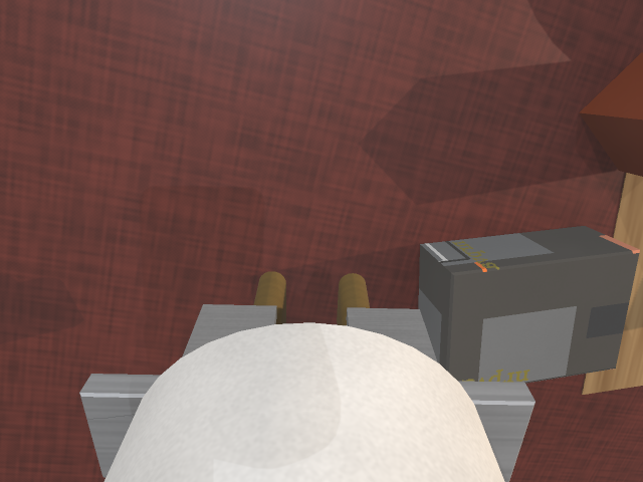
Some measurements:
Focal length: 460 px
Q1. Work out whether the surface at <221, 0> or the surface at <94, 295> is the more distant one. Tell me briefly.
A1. Probably the surface at <94, 295>.

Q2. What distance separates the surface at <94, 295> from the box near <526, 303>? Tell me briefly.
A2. Estimated: 15.3cm.

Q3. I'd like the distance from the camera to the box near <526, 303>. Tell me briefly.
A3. Estimated at 16.0cm.

